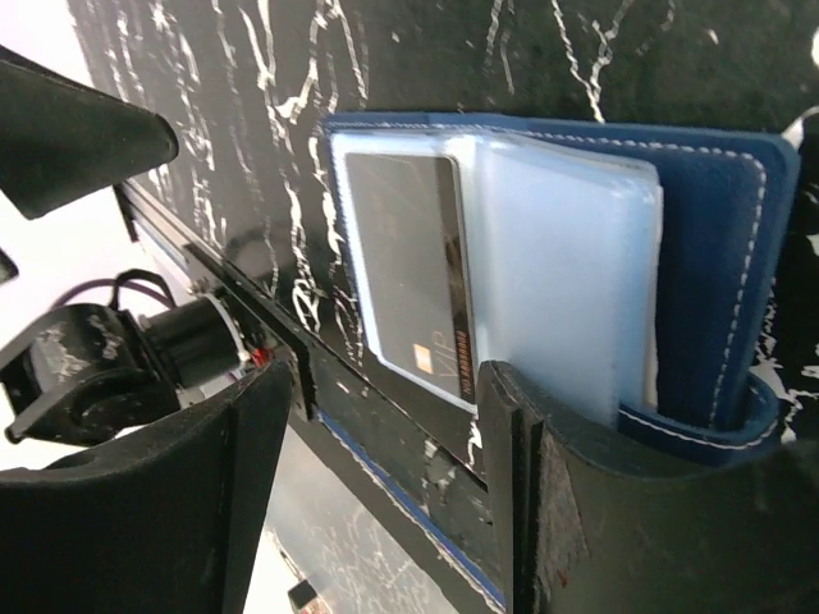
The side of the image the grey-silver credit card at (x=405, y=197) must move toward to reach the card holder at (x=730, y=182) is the right.
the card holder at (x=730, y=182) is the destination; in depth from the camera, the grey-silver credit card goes closer
